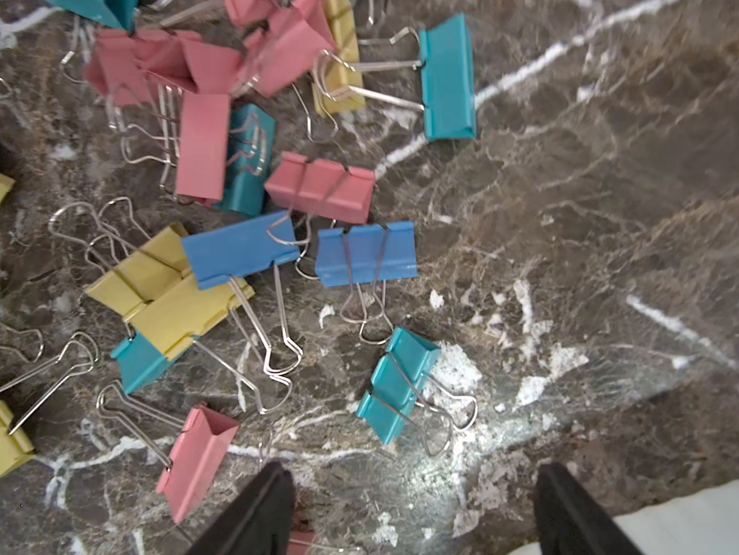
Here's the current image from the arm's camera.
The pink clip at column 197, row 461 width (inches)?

The pink clip at column 197, row 461 is approximately 1.1 inches in width.

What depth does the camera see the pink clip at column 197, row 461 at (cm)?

In this image, the depth of the pink clip at column 197, row 461 is roughly 19.8 centimeters.

